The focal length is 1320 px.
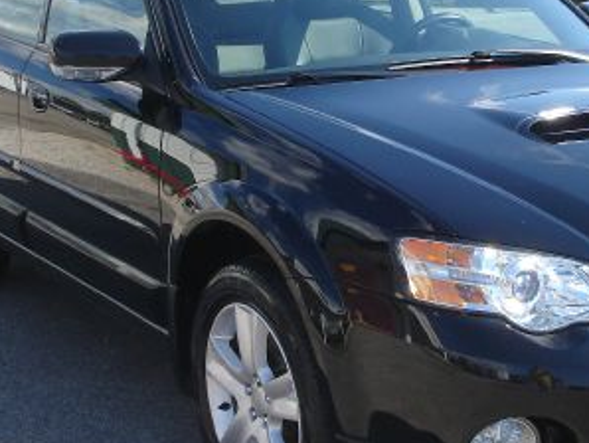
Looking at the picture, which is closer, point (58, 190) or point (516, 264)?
point (516, 264)

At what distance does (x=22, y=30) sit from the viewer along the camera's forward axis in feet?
17.1

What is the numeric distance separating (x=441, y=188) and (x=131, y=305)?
1516 millimetres

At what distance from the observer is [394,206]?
321 centimetres

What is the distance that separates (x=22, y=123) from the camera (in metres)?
5.06

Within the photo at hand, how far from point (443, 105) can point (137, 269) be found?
3.81 ft

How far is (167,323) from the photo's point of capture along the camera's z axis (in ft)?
13.7

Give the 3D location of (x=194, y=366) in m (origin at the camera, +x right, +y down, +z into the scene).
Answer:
(-0.29, 0.43, 3.94)

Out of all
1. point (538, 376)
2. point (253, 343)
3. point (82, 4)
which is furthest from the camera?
point (82, 4)

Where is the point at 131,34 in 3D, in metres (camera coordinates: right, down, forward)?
(-0.52, -0.60, 4.28)

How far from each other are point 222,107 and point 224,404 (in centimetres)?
86

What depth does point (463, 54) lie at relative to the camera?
173 inches

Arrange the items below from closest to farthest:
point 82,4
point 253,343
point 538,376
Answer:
1. point 538,376
2. point 253,343
3. point 82,4

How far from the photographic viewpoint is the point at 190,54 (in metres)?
4.10

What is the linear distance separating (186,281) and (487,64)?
48.5 inches

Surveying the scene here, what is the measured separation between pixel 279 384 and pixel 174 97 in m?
1.00

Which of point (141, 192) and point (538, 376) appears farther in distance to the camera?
point (141, 192)

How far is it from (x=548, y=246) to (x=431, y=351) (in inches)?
14.7

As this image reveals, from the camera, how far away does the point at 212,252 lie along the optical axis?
392 centimetres

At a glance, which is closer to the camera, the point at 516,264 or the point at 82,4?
the point at 516,264

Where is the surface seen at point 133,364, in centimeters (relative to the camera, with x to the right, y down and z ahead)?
(-62, 55, 518)

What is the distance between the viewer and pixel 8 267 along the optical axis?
6.41 meters

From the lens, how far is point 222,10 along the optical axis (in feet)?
14.0
